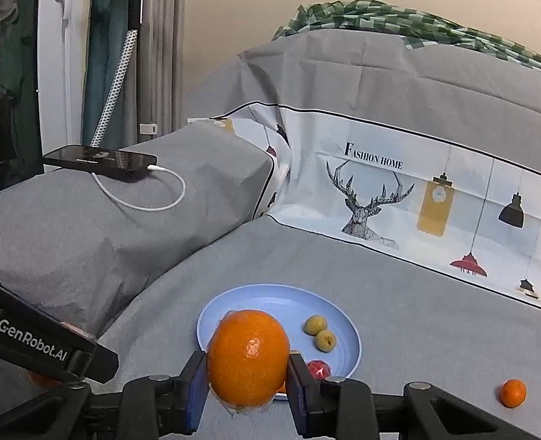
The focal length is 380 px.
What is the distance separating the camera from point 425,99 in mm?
728

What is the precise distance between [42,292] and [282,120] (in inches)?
25.23

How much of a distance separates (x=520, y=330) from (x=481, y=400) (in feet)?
0.682

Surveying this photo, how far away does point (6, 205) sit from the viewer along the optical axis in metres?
0.363

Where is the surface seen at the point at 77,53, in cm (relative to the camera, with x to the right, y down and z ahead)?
(-56.7, -52.7, 97.8)

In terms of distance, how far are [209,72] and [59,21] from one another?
20.42 inches

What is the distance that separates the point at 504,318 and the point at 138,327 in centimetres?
57.1

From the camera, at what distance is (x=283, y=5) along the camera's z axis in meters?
0.957

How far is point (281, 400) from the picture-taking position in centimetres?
36.9

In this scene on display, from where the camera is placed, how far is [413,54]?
73.1 cm

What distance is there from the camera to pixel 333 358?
1.417 ft

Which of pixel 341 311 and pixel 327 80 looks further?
pixel 327 80

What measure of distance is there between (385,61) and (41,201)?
0.703 m

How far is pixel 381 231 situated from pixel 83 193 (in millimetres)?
581

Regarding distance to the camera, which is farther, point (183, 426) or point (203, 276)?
point (203, 276)

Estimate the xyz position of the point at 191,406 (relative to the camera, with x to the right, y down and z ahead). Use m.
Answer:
(-0.021, 0.050, 0.092)

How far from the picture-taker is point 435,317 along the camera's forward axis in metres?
0.540

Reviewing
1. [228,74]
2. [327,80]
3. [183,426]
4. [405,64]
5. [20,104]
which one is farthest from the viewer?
[20,104]

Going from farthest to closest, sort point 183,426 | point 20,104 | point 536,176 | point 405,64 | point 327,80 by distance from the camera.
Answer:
point 20,104, point 327,80, point 405,64, point 536,176, point 183,426

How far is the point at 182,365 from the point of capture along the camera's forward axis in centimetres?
39.6

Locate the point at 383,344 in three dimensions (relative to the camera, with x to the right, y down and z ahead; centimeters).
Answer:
(15.2, 16.1, 47.3)

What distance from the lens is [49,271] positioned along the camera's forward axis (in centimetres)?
34.0

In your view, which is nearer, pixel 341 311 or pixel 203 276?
pixel 341 311
